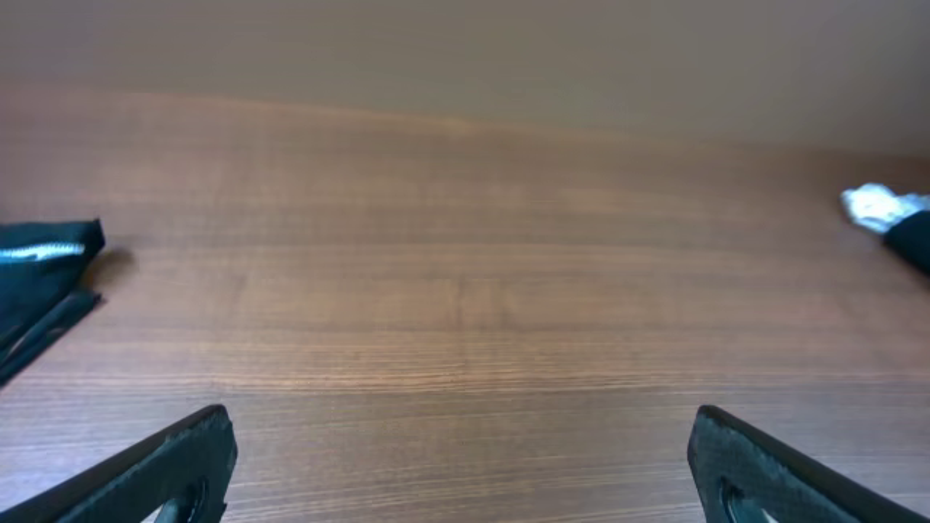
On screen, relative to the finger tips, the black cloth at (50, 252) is higher.
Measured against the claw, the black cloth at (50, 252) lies left.
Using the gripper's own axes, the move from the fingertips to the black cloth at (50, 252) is 26.9 cm left, 5.4 cm down and 20.2 cm forward.
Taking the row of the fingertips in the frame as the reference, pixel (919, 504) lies below it.
